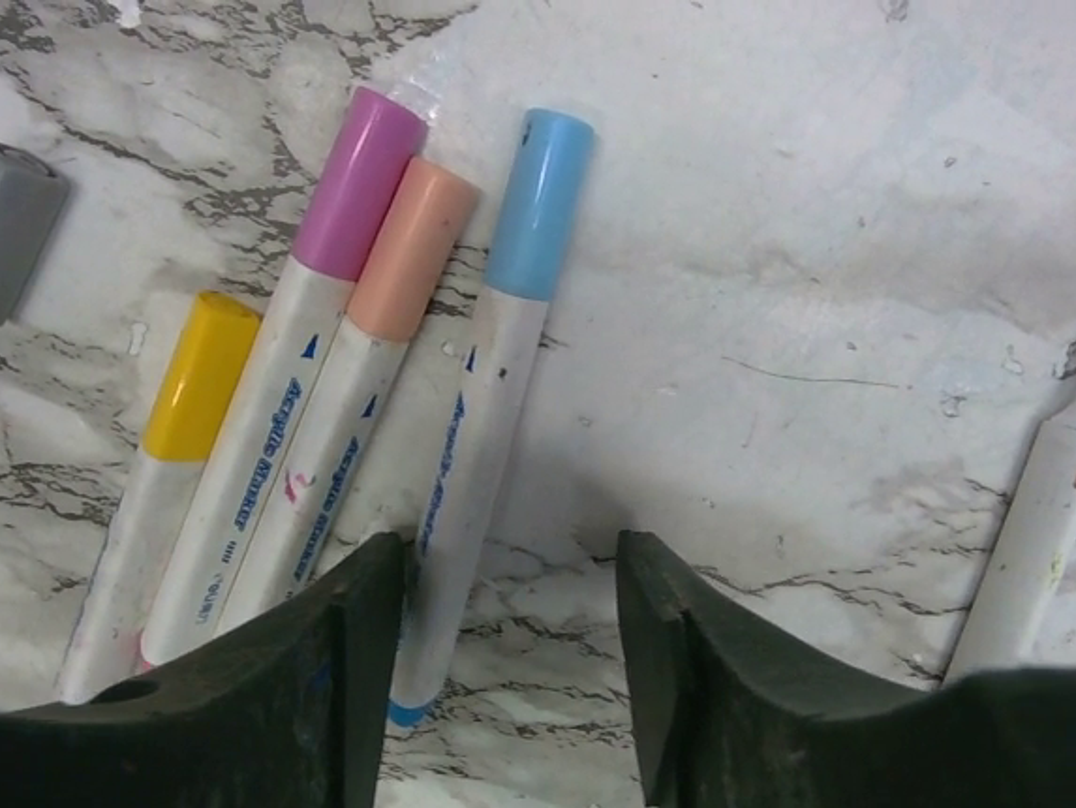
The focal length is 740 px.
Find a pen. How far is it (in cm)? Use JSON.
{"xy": [534, 226], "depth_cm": 12.6}
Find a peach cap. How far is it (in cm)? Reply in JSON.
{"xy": [434, 202], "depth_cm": 12.6}
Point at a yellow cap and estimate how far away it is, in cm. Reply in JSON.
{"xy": [213, 348], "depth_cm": 13.2}
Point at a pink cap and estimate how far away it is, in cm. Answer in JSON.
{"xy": [380, 136], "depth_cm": 12.1}
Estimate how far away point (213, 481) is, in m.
0.141
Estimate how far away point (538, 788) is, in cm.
17.3
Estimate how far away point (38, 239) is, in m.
0.130
